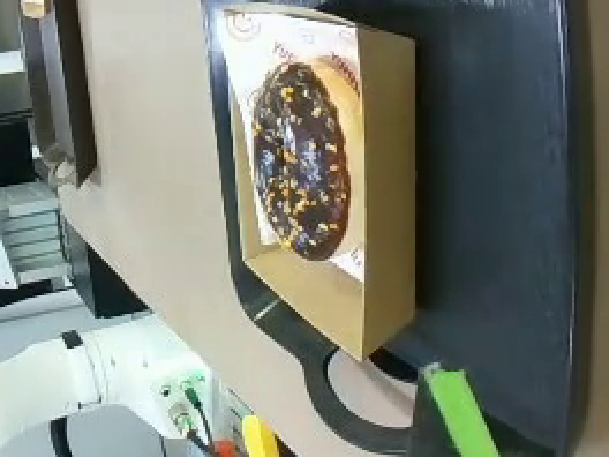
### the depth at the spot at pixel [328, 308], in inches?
Around 15.2 in.

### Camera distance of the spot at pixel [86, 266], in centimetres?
195.2 cm.

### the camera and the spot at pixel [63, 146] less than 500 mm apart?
no

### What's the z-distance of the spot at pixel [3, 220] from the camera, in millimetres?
2113 mm or so.

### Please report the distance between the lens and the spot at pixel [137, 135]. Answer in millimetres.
Approximately 763 mm.

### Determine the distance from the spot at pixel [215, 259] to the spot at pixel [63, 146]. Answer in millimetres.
About 541 mm apart.

